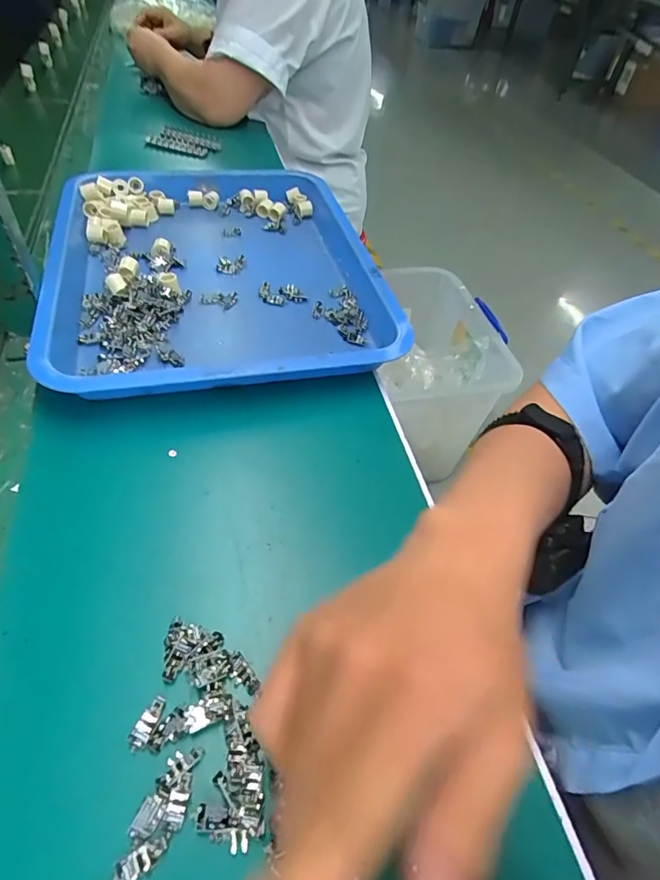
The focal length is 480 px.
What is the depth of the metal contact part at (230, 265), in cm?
55.8
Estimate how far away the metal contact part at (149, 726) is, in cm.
26.5
